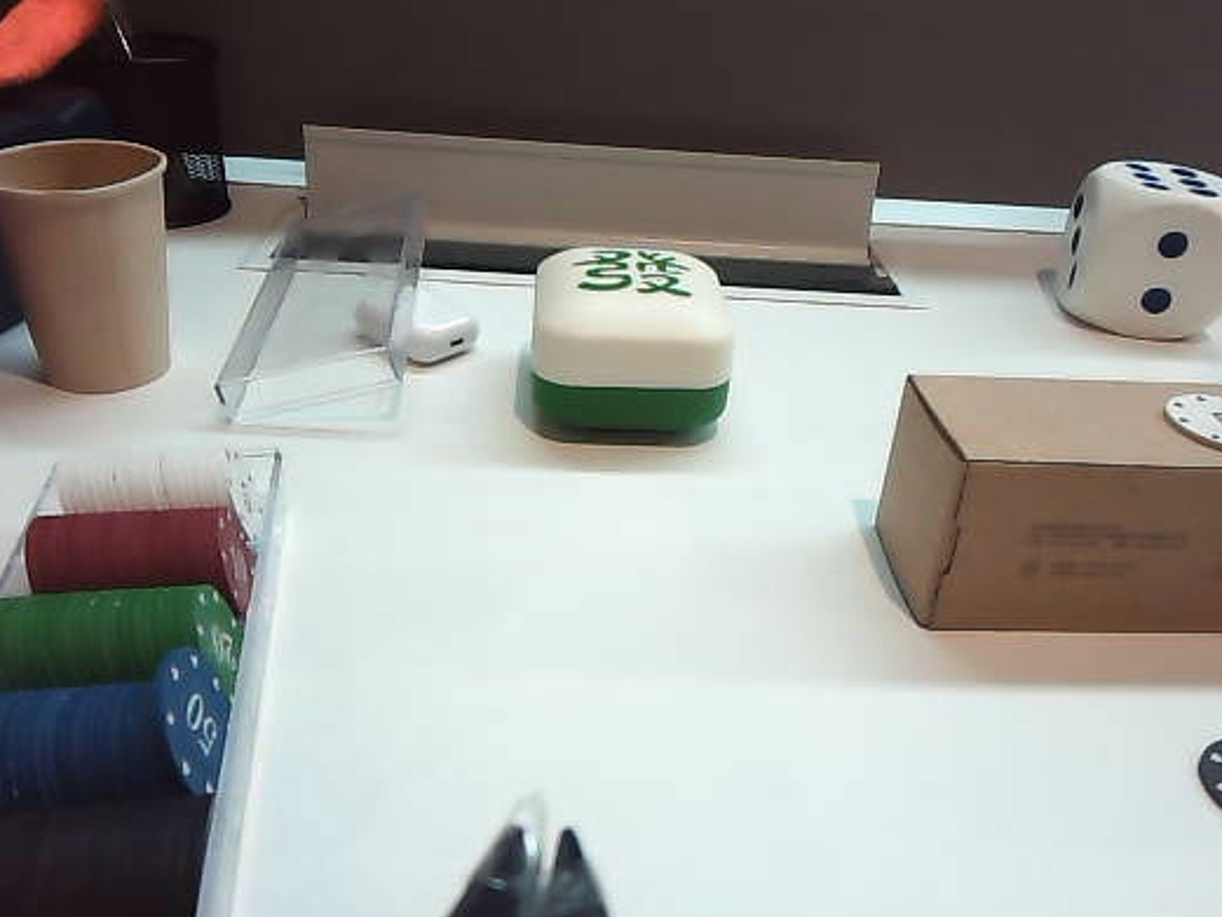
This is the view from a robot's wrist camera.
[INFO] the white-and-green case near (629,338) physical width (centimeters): 8.4
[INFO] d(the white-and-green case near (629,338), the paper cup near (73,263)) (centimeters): 22.8
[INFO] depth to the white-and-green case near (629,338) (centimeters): 43.6
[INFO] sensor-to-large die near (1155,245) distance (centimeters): 58.1
